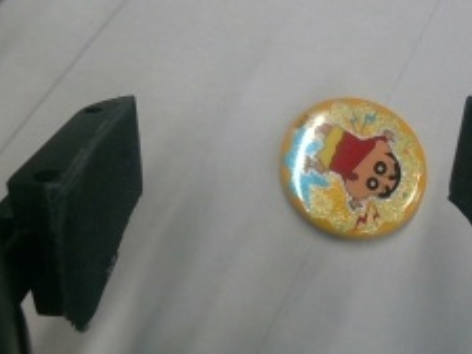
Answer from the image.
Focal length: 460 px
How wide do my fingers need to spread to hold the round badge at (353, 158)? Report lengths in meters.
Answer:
0.043 meters
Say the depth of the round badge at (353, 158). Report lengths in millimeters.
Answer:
134 millimeters
